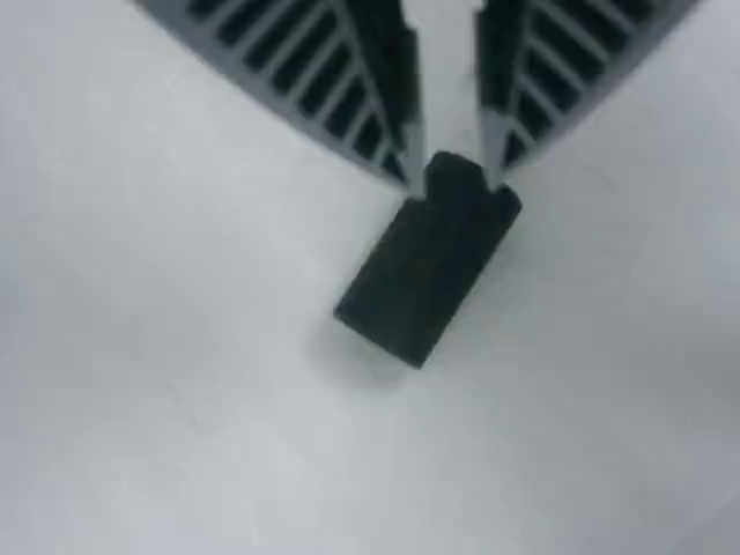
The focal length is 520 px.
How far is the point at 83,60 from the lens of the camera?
203mm

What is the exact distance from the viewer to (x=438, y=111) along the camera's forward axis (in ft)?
0.61

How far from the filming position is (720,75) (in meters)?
0.17

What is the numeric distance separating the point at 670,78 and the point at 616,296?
0.08 meters

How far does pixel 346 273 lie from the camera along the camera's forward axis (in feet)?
0.63

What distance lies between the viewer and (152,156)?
201 mm

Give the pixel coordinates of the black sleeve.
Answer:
(423,278)

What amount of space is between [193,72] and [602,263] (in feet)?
0.54

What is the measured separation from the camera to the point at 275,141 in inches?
7.64

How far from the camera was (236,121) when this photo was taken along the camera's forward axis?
0.20m

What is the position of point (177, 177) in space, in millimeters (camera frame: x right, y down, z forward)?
(-79, -38, 200)

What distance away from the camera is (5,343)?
21.5cm

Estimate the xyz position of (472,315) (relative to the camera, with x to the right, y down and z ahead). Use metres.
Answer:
(0.032, 0.014, 0.190)

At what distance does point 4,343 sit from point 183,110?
4.81 inches
